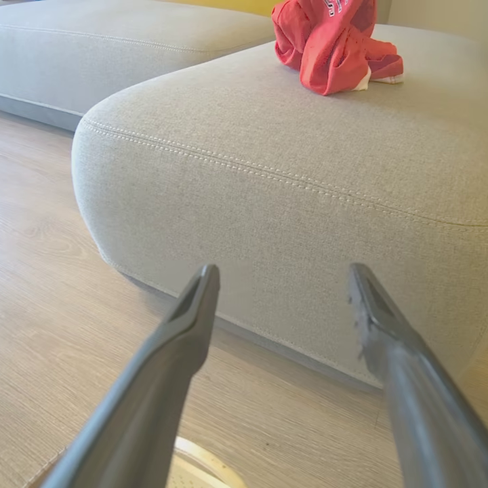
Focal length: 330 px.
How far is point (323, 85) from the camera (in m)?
0.388
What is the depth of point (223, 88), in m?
0.409
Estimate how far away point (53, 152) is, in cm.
101.2
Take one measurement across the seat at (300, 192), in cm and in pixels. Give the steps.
Real size ≈ 41.0 cm
Opposite edges: (280, 63), (329, 368)
Apparent size = √((329 - 280)² + (368 - 63)²) = 309 px
